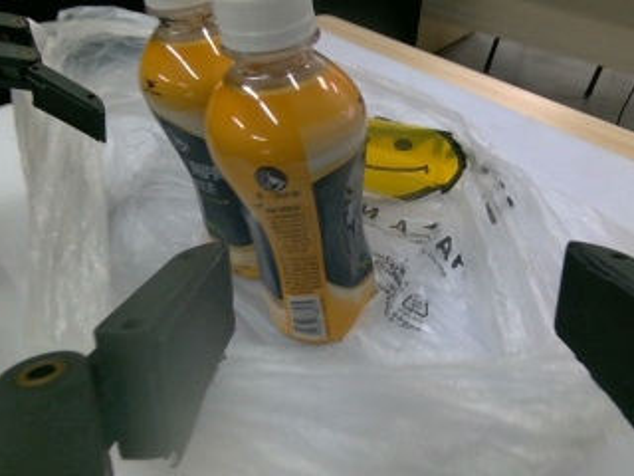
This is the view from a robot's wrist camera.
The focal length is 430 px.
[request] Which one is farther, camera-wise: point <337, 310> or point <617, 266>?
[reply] Point <337, 310>
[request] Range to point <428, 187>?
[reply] 28 cm
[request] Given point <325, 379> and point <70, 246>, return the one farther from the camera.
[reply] Point <70, 246>
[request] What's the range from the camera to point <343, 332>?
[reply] 22 cm
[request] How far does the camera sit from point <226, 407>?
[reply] 21 cm
